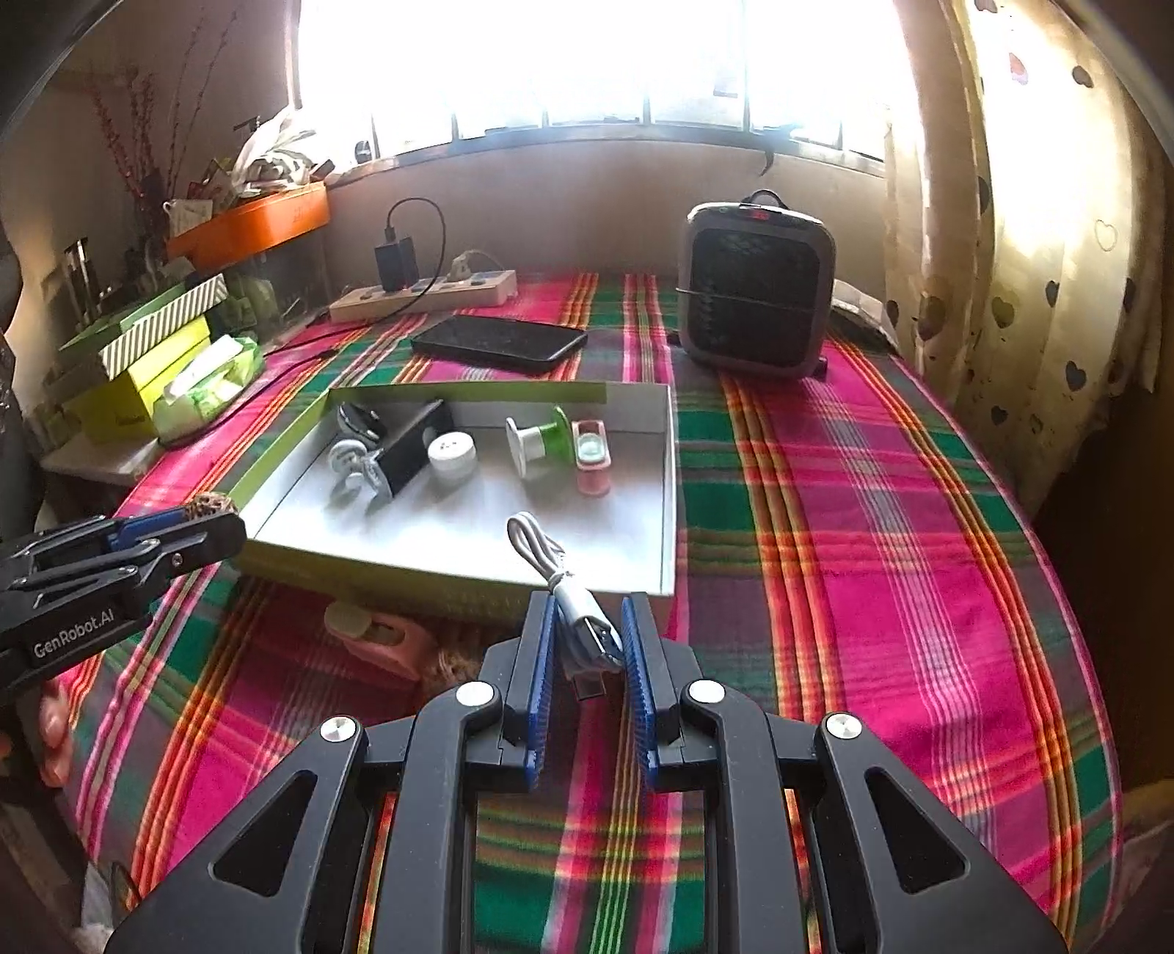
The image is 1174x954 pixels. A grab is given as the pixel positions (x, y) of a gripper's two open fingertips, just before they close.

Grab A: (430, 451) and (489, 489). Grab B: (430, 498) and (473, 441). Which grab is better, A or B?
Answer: B

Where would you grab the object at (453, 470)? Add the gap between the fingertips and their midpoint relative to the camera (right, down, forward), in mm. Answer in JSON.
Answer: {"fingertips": [[434, 509], [478, 435]], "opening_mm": 67, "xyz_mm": [-73, -13, 255]}

